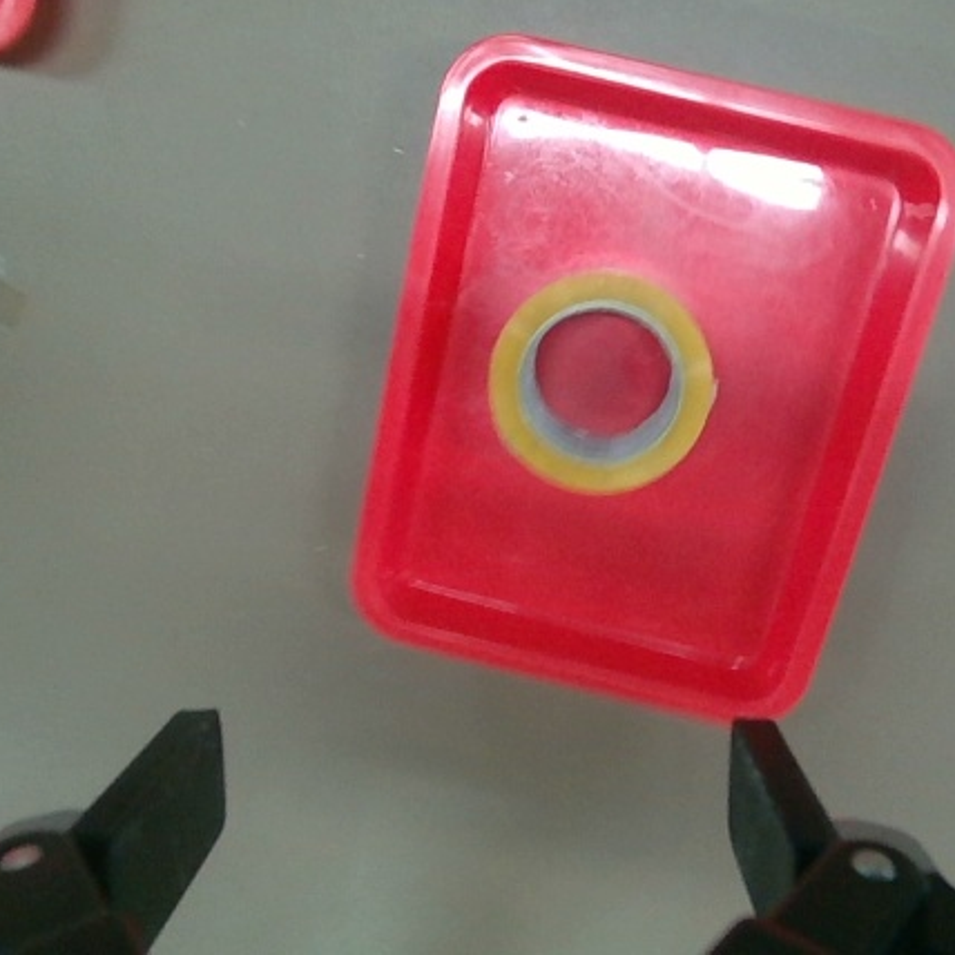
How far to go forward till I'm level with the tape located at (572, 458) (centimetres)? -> 30.8 cm.
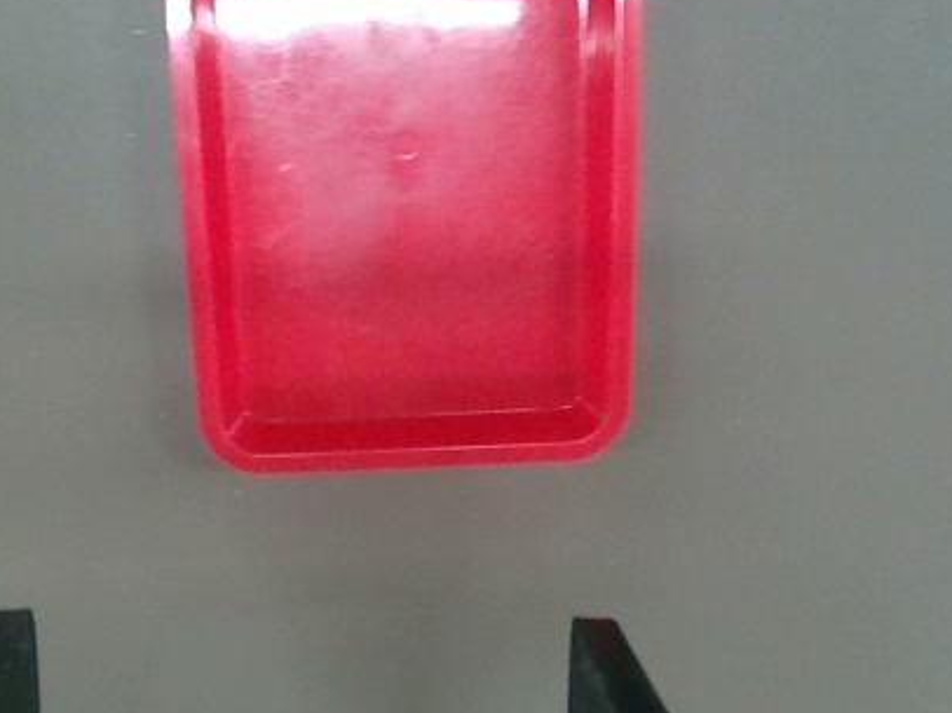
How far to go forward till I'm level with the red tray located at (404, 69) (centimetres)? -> 39.3 cm.
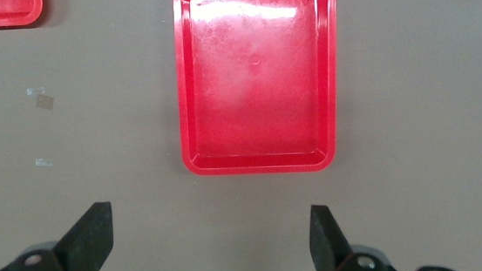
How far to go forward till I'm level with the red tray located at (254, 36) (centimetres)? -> 42.9 cm.
